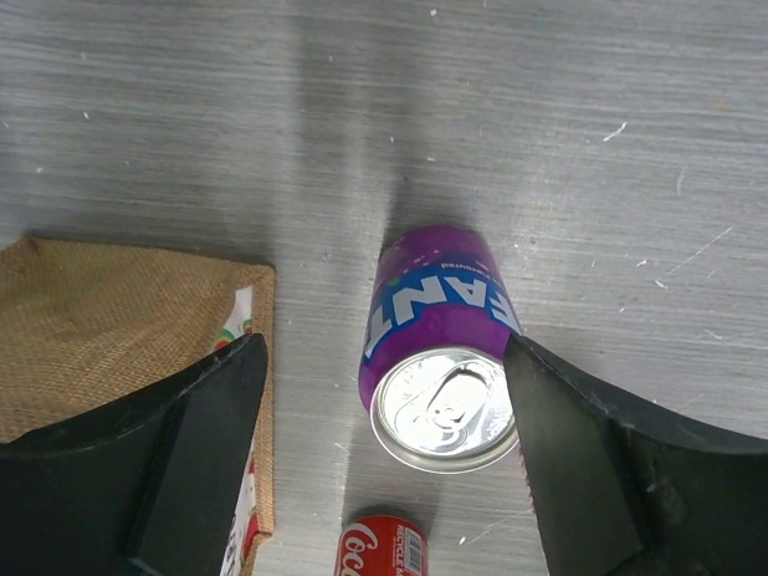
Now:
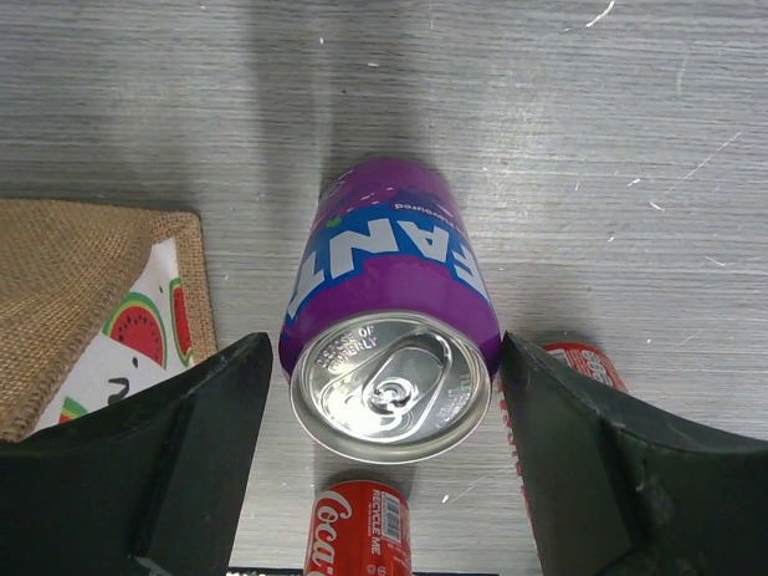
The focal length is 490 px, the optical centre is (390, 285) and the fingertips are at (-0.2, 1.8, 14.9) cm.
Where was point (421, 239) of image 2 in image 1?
[464, 290]
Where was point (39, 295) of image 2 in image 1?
[152, 326]
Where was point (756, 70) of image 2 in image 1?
[741, 180]
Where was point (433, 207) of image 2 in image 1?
[472, 263]
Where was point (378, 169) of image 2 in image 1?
[426, 236]
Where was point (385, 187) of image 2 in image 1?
[433, 250]
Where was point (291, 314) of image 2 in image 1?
[365, 355]
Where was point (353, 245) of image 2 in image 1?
[411, 299]
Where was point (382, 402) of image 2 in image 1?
[442, 420]
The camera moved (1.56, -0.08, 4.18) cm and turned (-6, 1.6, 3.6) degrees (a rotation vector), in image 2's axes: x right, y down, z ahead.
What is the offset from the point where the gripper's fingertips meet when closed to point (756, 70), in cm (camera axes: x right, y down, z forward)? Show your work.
In image 1: (741, 180)
Lens distortion: small
Corrected for the turn = (741, 180) rotated by (6, -1.6, -3.6) degrees = (722, 106)
Disparity in y = 106 - 70 = 36 px
Pixels from centre = 106 - 285 = -179 px
Depth = (focal length · move down - pixels from centre · move ahead) / disparity = (490 · (-0.08) - (-179) · 4.18) / 36 = (-39.2 - (-748.22)) / 36 = 709.02 / 36 = 19.7 cm
Right of the camera ≈ 14.9 cm
Down from the camera ≈ -8.8 cm
Offset = (right, down, depth) - fingertips = (14.9, -8.8, 19.7) - (-0.2, 1.8, 14.9) = (15.1, -10.6, 4.8) cm
Between the fingers? no
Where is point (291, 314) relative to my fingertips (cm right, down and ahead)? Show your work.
In image 1: (365, 355)
Lens distortion: small
Corrected for the turn = (365, 355) rotated by (6, -1.6, -3.6) degrees = (354, 305)
Disparity in x = 354 - 291 = 63 px
Pixels from centre = 354 - 390 = -36 px
Depth = (focal length · move right - pixels from centre · move ahead) / disparity = (490 · 1.56 - (-36) · 4.18) / 63 = (764.4 - (-150.48)) / 63 = 914.88 / 63 = 14.5 cm
Right of the camera = (x - centre x) · depth / focal length = (291 - 390) · 14.5 / 490 = -2.9 cm
Down from the camera = (y - centre y) · depth / focal length = (314 - 285) · 14.5 / 490 = 0.9 cm
Offset = (right, down, depth) - fingertips = (-2.9, 0.9, 14.5) - (-0.2, 1.8, 14.9) = (-2.7, -0.9, -0.4) cm
Between the fingers? maybe
